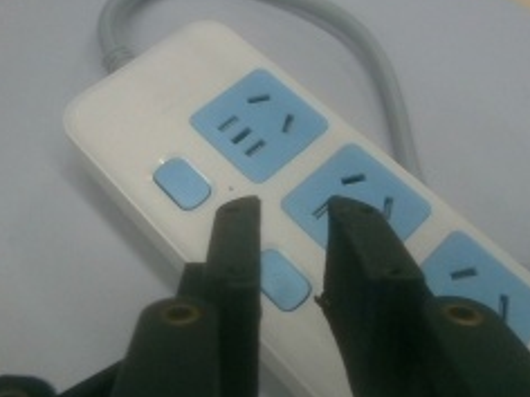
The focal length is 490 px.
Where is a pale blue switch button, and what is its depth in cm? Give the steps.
Location: (176, 176)
Edges: (169, 196), (194, 170)
Size in pixels = √((194 - 169)² + (196 - 170)²) = 36 px
Physical size ≈ 1.1 cm
Distance = focal length · physical size / size in pixels = 490 · 1.1 / 36 = 15.0 cm
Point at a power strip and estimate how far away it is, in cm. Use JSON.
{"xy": [200, 131], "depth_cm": 15.9}
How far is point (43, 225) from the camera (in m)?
0.17
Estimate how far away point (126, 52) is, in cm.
20.8
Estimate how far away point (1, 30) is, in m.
0.22
